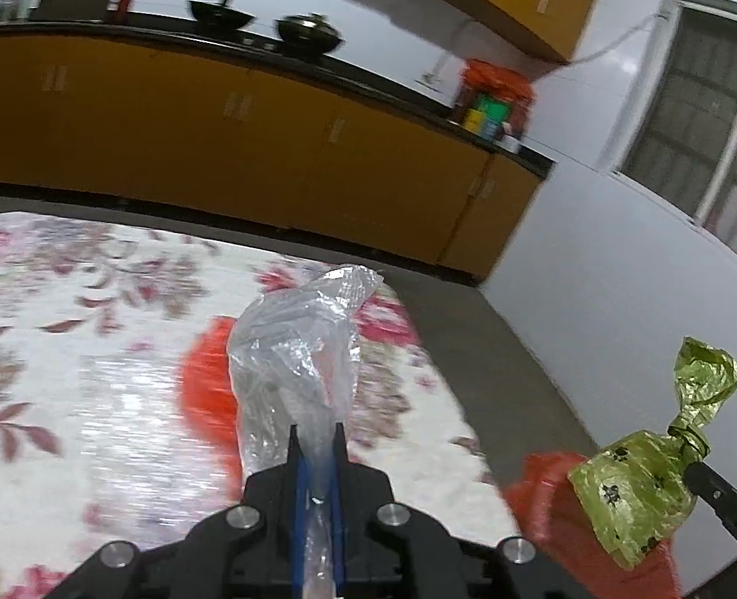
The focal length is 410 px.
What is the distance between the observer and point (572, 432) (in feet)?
4.861

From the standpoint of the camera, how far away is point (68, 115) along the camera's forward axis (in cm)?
114.1

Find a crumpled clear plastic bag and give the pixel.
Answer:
(299, 363)

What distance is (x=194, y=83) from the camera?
1278 mm

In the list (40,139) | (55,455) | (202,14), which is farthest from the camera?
(202,14)

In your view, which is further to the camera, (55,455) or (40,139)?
(40,139)

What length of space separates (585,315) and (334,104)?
1.405m

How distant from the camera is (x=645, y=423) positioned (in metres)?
1.295

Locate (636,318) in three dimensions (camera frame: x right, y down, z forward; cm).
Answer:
(113.1, 4.7, 144.2)

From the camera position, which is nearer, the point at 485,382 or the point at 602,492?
the point at 602,492

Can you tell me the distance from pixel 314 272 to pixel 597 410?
155.1cm

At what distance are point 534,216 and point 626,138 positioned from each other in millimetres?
693

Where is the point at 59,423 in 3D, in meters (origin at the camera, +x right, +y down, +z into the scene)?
(-0.201, 0.078, 0.200)

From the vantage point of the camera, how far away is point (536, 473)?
1.289 feet

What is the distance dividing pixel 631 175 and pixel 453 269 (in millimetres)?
1137

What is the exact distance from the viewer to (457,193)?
75.45 inches

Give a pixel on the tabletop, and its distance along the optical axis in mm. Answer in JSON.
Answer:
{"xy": [21, 370], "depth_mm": 214}

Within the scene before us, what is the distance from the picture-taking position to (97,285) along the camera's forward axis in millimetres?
326

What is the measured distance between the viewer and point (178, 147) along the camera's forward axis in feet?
4.581
